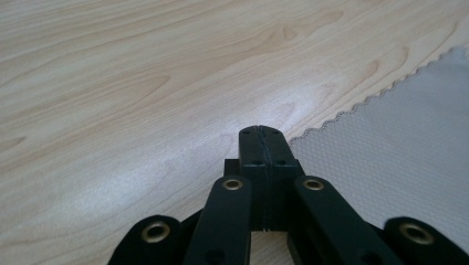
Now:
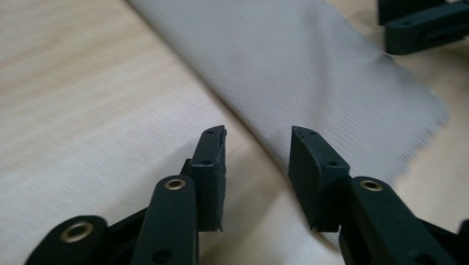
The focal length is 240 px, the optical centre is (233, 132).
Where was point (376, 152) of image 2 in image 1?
out of view
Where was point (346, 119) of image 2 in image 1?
out of view
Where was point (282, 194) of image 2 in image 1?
out of view
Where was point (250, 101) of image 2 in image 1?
out of view
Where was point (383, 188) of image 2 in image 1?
on the gripper
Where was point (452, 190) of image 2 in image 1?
out of view
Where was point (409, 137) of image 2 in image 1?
out of view
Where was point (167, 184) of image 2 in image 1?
on the gripper
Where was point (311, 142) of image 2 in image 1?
on the gripper
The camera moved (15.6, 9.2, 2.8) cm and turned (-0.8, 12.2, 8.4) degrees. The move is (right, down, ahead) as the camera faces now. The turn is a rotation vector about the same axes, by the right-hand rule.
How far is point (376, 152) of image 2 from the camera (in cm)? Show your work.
Same point in image 1: out of view, so can't triangulate
Depth ~ 13.1 cm
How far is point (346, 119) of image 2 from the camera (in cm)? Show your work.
Same point in image 1: out of view, so can't triangulate
Depth ~ 13.7 cm
